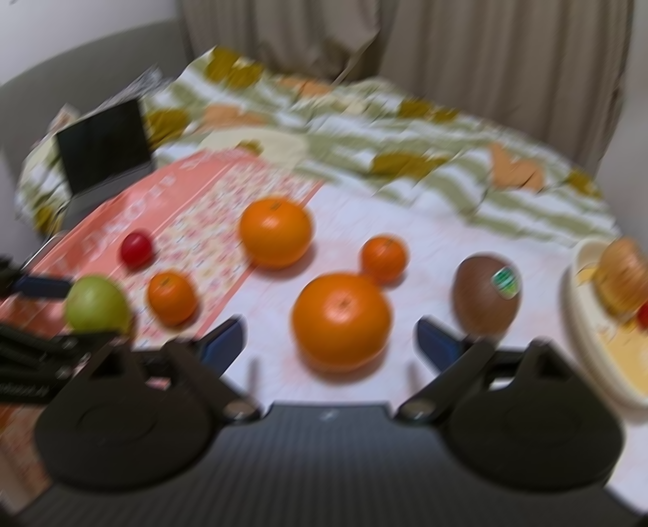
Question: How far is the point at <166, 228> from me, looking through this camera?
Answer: Approximately 26.0cm.

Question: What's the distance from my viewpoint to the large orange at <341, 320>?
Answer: Approximately 15.4cm.

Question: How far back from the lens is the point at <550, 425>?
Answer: Approximately 4.1cm.

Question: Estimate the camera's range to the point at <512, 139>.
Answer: Approximately 94.7cm.

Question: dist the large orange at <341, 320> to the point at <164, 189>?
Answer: Approximately 25.2cm.

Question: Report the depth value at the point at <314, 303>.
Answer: Approximately 16.2cm.

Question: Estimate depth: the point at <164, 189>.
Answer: Approximately 29.1cm.

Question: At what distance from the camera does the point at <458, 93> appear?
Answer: Approximately 112.3cm.

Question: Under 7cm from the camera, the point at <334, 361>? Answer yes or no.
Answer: No.

